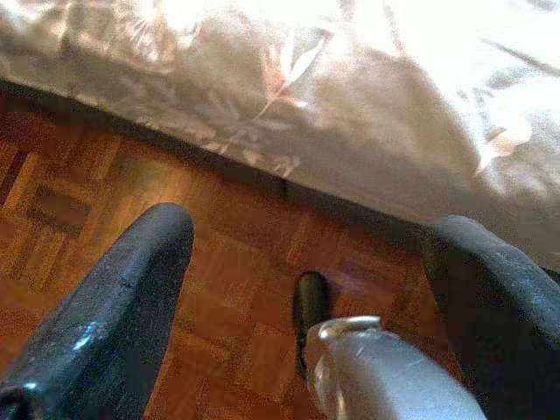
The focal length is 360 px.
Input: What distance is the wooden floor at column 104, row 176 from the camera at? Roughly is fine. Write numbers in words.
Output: Seventy-two centimetres.
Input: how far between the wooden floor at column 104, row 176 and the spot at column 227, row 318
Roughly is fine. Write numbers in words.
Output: Thirty-eight centimetres.
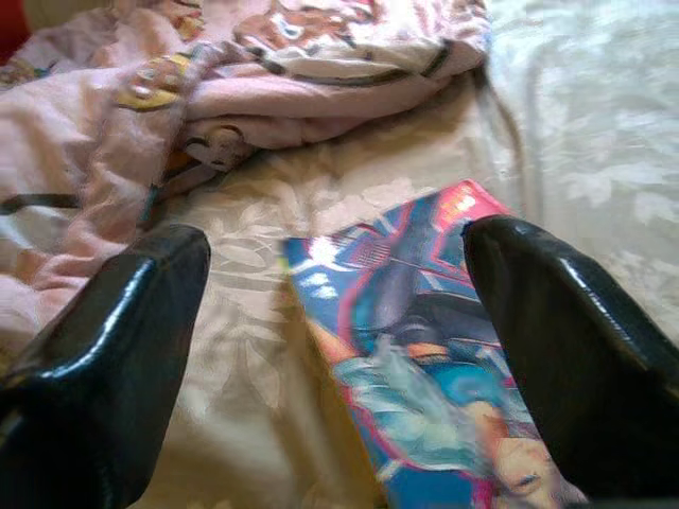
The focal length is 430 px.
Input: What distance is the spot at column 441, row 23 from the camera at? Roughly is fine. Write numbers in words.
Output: Fifty-one centimetres.
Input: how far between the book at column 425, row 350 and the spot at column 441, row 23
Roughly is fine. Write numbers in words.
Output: Forty-five centimetres.
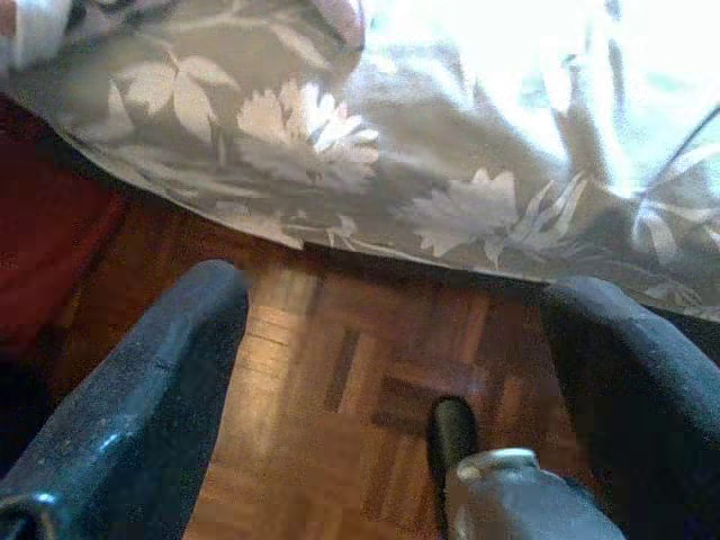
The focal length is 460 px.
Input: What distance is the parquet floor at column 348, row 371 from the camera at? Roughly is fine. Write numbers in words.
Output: Sixty-seven centimetres.
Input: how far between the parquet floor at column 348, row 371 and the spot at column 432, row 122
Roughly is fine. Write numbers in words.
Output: Forty-six centimetres.
